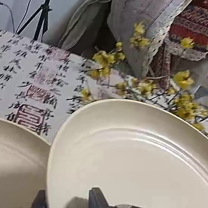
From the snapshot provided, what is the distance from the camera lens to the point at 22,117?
0.349 m

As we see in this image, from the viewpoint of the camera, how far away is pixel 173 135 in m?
0.251

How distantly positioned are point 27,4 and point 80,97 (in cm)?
141.3

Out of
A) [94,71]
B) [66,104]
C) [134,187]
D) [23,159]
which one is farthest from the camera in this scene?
[94,71]

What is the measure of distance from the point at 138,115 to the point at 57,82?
0.783 feet

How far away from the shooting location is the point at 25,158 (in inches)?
11.27

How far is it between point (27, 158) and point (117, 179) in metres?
0.131

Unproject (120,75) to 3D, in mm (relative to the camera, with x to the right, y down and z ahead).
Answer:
(31, -55, 537)

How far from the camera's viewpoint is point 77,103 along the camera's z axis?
424mm

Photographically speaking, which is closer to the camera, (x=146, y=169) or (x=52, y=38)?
(x=146, y=169)

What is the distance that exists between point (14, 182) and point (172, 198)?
0.153m

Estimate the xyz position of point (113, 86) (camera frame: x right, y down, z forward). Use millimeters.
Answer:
(17, -32, 501)

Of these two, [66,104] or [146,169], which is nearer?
[146,169]

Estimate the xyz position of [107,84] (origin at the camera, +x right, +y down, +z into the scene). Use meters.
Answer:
(0.007, -0.035, 0.502)

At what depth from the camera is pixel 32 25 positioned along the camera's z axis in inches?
65.37

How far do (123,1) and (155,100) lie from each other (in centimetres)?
59.4

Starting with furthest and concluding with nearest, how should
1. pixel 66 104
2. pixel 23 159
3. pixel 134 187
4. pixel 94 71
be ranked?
pixel 94 71, pixel 66 104, pixel 23 159, pixel 134 187

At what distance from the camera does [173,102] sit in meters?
0.428

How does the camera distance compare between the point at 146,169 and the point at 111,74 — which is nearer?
the point at 146,169

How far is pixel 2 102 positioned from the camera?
356mm

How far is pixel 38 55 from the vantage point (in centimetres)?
49.5

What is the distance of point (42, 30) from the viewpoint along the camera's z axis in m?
1.660

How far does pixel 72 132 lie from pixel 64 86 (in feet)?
0.889
